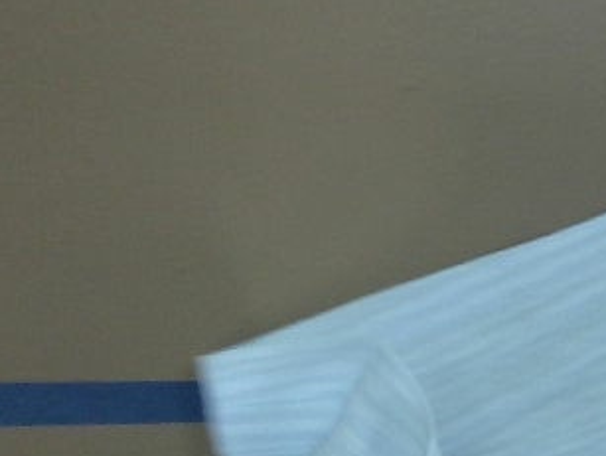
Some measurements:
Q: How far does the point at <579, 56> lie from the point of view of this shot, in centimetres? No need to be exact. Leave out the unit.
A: 26
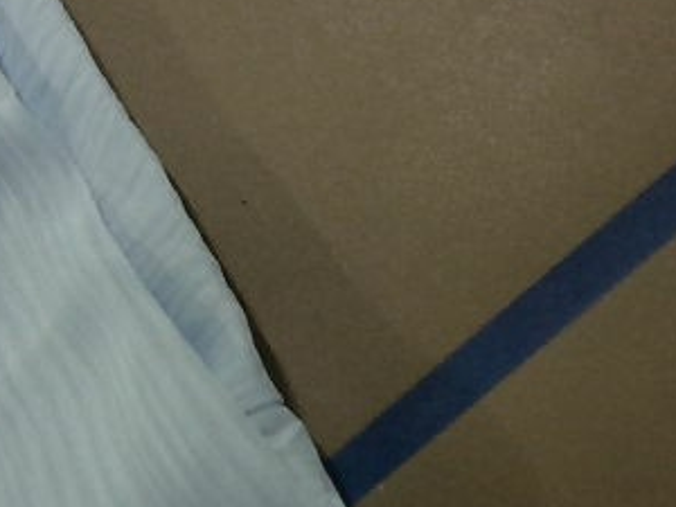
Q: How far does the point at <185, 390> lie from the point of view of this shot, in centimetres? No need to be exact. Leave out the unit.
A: 19
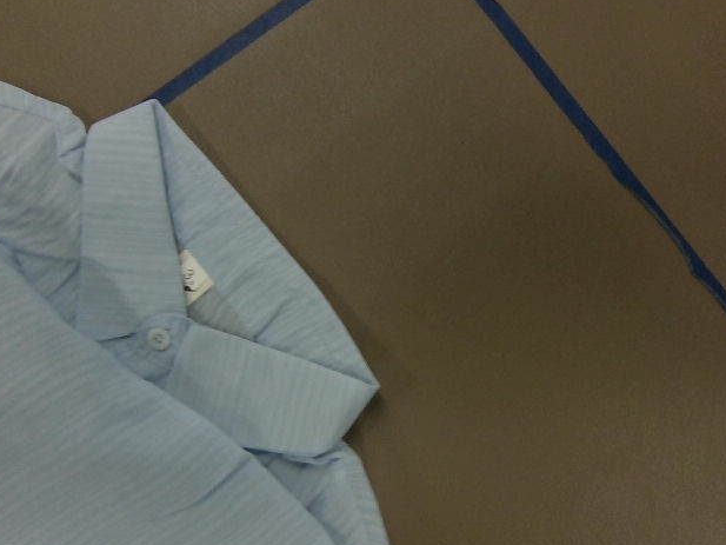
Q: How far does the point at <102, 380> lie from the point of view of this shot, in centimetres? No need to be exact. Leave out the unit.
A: 24
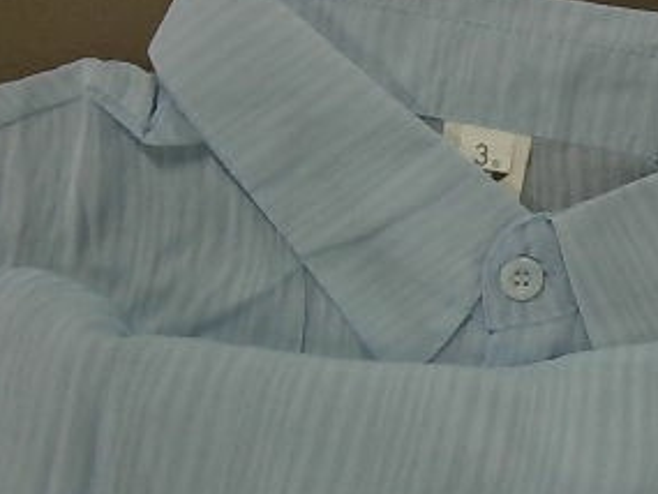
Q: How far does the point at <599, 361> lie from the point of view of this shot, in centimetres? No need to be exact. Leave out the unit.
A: 29
